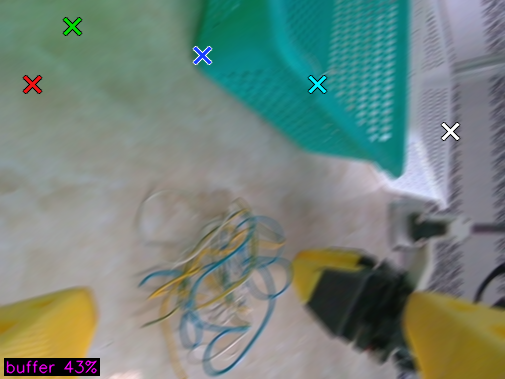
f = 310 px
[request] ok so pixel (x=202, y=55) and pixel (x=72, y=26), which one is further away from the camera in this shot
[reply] pixel (x=202, y=55)
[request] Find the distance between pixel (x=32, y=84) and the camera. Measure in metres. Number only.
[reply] 0.165
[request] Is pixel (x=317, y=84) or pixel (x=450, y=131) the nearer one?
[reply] pixel (x=317, y=84)
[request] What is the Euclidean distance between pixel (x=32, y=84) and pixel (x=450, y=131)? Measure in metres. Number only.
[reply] 0.667
